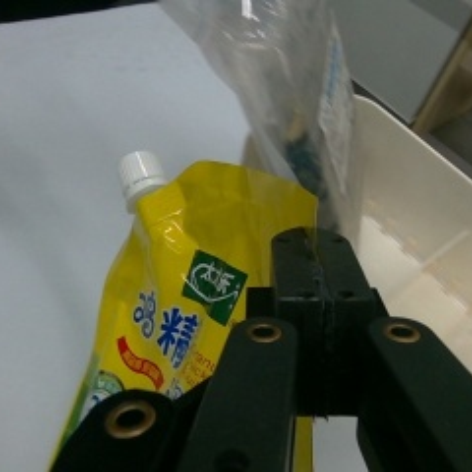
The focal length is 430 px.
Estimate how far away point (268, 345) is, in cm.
6.8
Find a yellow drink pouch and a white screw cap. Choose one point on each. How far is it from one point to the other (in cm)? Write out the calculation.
Yellow drink pouch: pixel (191, 258), depth ≈ 15.8 cm
White screw cap: pixel (140, 170), depth ≈ 18.0 cm
Difference in the image plane ≈ 4.4 cm
Depth difference = 18.0 - 15.8 = 2.2 cm
Distance = √(difference in the image plane² + depth difference²) = √(4.4² + 2.2²) = 4.9 cm
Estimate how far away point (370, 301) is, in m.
0.081
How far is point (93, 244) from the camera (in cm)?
31.8
